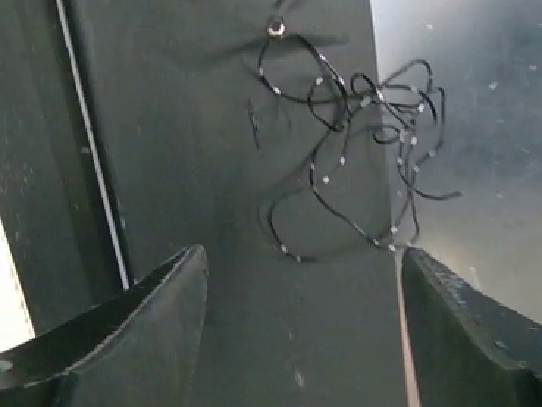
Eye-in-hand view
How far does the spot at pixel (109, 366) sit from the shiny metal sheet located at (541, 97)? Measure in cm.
31.6 centimetres
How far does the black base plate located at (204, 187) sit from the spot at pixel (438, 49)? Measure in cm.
13.8 centimetres
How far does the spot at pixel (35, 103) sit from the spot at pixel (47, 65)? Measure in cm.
1.3 centimetres
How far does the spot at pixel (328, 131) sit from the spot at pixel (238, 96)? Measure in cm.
4.6 centimetres
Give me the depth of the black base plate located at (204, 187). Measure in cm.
22.8 centimetres.
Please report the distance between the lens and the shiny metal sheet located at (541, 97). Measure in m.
Maybe 0.326 metres.
